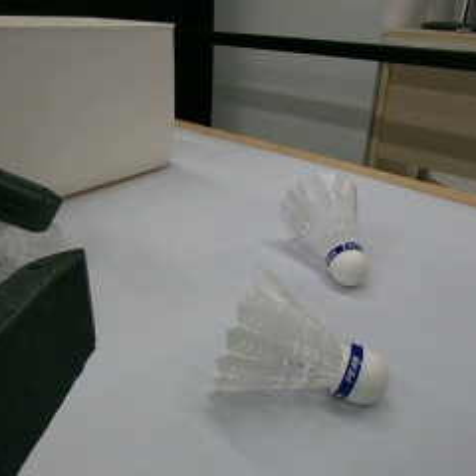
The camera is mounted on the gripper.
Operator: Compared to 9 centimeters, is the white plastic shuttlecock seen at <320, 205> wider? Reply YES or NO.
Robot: NO
